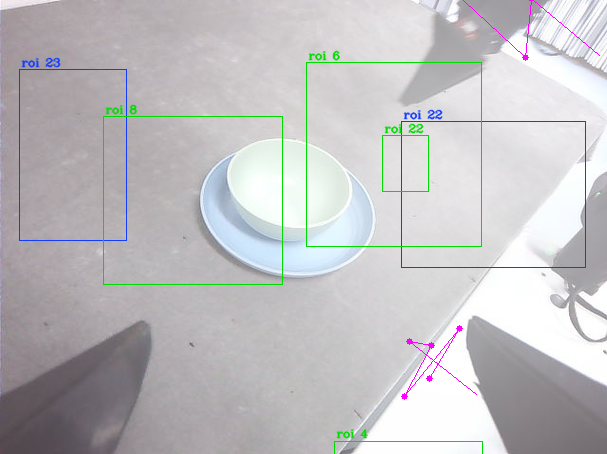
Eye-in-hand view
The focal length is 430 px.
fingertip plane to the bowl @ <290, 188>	15.8 inches
